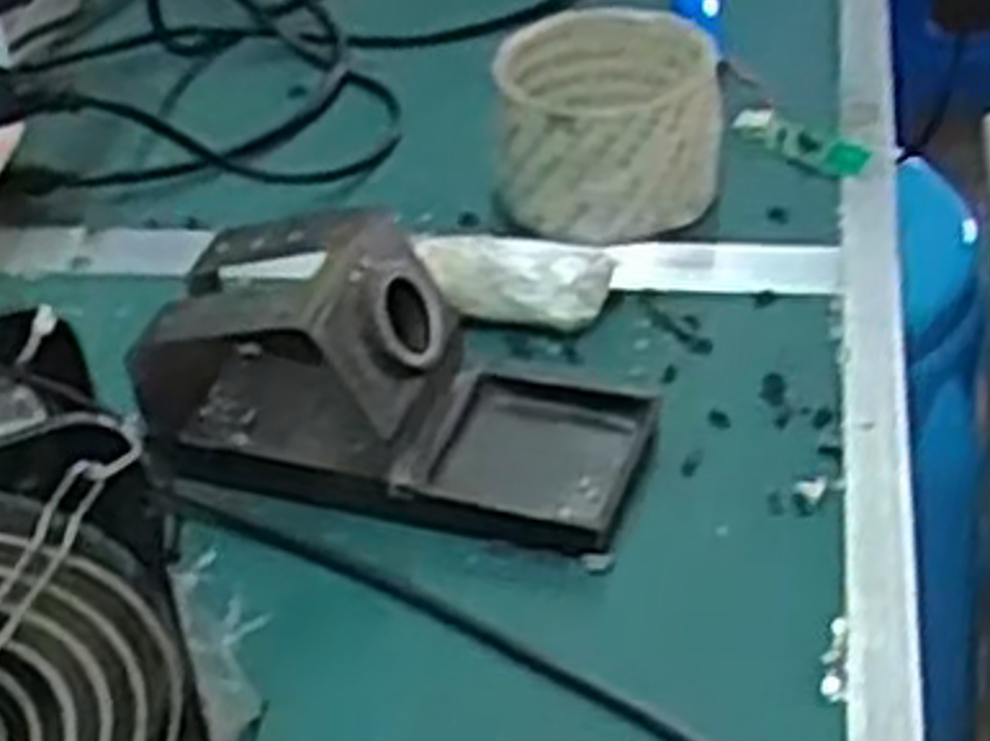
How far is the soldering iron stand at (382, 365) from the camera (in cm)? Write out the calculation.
Endpoints: (143, 332), (656, 434)
Actual size ≈ 17.0 cm
Size in the image = √((656 − 143)² + (434 − 332)²) = 523 px
Focal length ≈ 1720 px
Distance from the camera = focal length × actual size / size in the image = 1720 × 17.0 / 523 = 55.9 cm
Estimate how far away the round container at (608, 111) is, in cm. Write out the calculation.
Endpoints: (608, 5), (608, 246)
Actual size ≈ 9.3 cm
Size in the image = 246 − 5 = 241 px
Distance from the camera = focal length × actual size / size in the image = 1720 × 9.3 / 241 = 66.4 cm
